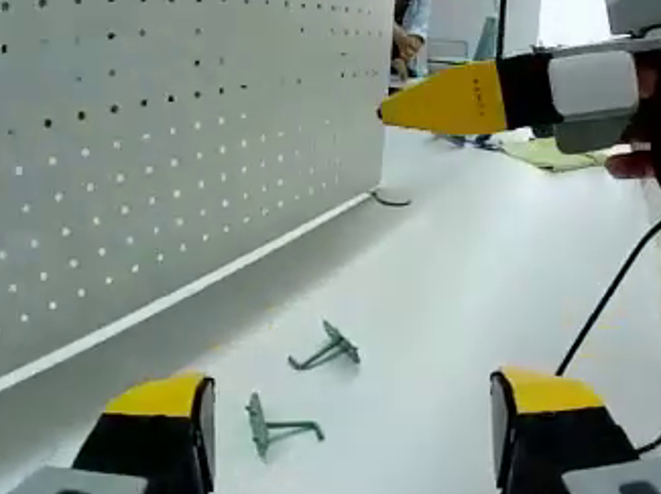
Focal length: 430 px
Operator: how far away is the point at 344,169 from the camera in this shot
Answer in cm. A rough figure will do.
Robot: About 54 cm.
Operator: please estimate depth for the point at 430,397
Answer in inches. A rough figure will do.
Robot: Roughly 11 in.
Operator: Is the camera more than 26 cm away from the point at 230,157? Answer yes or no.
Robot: Yes.
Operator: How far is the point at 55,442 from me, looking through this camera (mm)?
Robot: The camera is 221 mm from the point at 55,442.
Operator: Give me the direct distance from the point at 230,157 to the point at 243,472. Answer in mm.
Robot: About 263 mm apart.
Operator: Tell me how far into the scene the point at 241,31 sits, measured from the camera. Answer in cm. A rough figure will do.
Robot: That's 33 cm.
